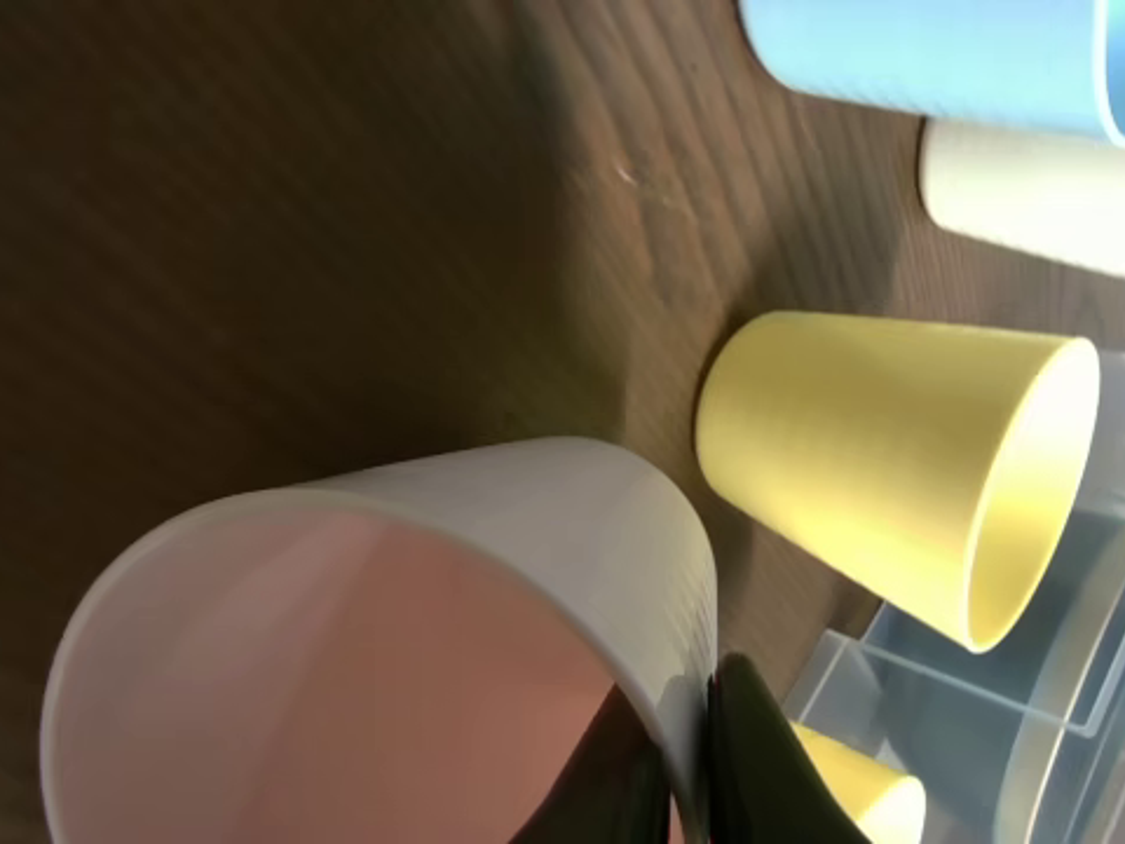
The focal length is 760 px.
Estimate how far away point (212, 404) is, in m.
0.118
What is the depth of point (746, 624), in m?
0.266
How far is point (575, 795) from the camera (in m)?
0.062
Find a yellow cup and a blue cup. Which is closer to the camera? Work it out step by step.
Yellow cup: pixel (894, 432), depth ≈ 16.3 cm
Blue cup: pixel (1046, 66), depth ≈ 13.3 cm
Compare the depths: 13.3 < 16.3
Closer to the camera: blue cup
